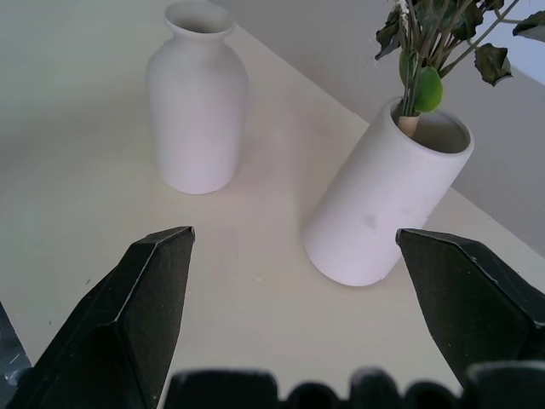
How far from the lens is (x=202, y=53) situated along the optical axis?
22.2 centimetres

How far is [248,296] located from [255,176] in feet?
0.426

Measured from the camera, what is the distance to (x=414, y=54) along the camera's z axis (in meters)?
0.187

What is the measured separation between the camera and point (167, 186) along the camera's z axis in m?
0.314

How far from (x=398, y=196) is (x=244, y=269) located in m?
0.135

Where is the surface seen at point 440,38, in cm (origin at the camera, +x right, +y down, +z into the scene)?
(8.9, -8.6, 17.2)

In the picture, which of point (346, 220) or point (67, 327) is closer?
point (67, 327)

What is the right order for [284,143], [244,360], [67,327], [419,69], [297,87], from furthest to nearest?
1. [297,87]
2. [284,143]
3. [244,360]
4. [419,69]
5. [67,327]

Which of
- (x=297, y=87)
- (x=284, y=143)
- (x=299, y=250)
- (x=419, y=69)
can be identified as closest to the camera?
(x=419, y=69)

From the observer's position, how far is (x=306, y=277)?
28.7 cm

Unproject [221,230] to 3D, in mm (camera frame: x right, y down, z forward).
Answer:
(-41, 23, 298)

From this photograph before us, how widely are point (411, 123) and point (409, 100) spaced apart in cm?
1.6

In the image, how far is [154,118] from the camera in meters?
0.266

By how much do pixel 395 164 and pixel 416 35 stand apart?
0.072 metres

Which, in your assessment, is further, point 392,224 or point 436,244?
point 392,224

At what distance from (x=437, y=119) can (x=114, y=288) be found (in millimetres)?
222

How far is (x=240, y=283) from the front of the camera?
270 mm

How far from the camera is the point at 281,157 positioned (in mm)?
371

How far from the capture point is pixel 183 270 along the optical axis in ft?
0.312

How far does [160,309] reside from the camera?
0.074 meters

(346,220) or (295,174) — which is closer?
(346,220)

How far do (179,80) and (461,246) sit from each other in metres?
0.210

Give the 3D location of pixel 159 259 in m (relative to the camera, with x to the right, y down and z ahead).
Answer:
(-0.024, 0.012, 0.074)
